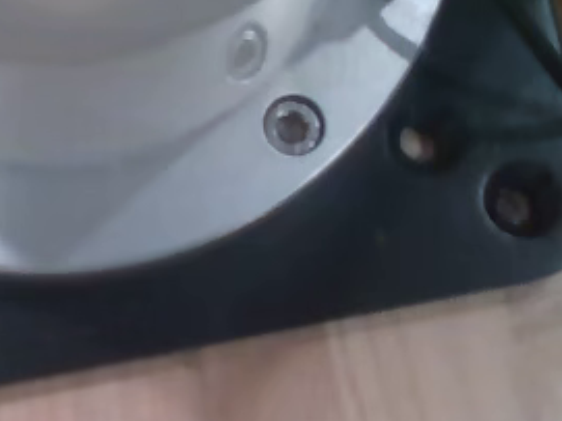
From the camera, how far is pixel (17, 399)? (in cm) Return JSON. Answer: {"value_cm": 18.1}
From the camera, how far is pixel (166, 150)? (in cm) Return JSON. Answer: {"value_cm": 14.1}
From the camera, how far is pixel (69, 376)? (in cm) Return JSON. Answer: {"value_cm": 18.4}
From the camera, how far is pixel (276, 270)? (in cm) Return JSON. Answer: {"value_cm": 17.6}
From the camera, how far is pixel (374, 343)? (in cm) Return JSON. Answer: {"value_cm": 19.3}
